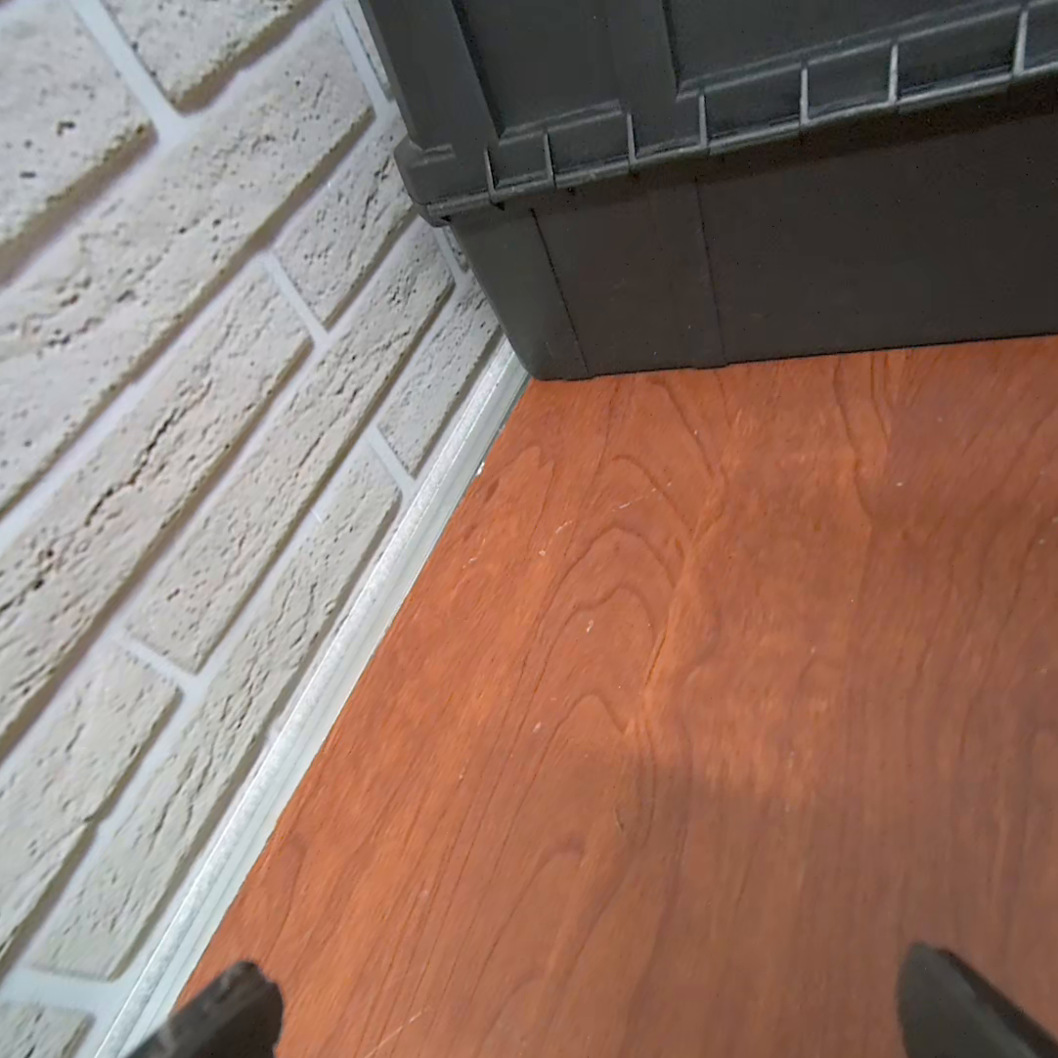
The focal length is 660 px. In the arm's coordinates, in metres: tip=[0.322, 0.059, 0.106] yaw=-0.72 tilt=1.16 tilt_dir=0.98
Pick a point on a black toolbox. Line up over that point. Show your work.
Black toolbox: at (718, 181)
Spot straight below the gripper: (714, 1051)
Gap right in the image ≈ 0.044 m
Gap up in the image ≈ 0.244 m
Image right, in the arm's axes = (cos(yaw), sin(yaw)) = (cos(-0.72), sin(-0.72)) = (0.752, -0.659)
Image up, in the arm's axes = (-sin(yaw), cos(yaw)) = (0.659, 0.752)
Move = gap right · image right + gap up · image up = 0.044 · (0.752, -0.659) + 0.244 · (0.659, 0.752) = (0.194, 0.154) m
Goal = tip + move = (0.322, 0.059) + (0.194, 0.154) = (0.516, 0.213) m
Length of the move = √(0.194² + 0.154²) = 0.248 m
Lined up before the move (within 0.02 m)? 0.248 ≥ 0.02, so no
